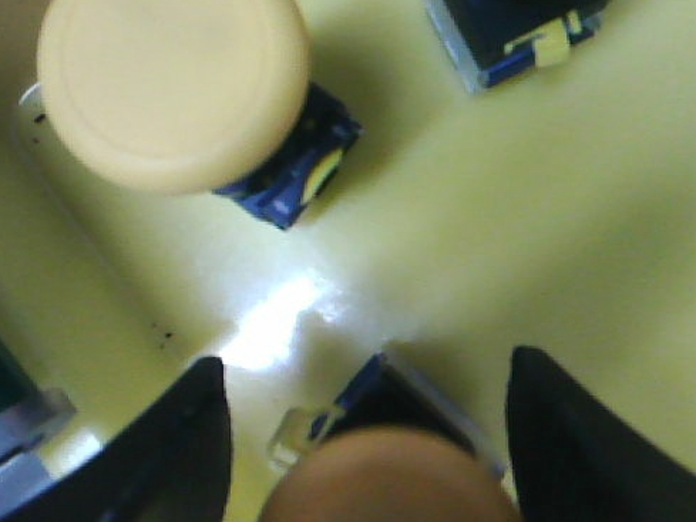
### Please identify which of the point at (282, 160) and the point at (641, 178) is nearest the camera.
The point at (282, 160)

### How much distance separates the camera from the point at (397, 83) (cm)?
About 17 cm

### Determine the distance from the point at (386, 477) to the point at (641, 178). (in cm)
About 11 cm

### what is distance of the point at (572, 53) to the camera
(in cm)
About 17 cm

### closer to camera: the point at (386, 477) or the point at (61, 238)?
The point at (386, 477)

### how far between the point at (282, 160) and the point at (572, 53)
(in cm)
About 8 cm

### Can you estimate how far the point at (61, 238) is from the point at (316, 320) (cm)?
About 6 cm

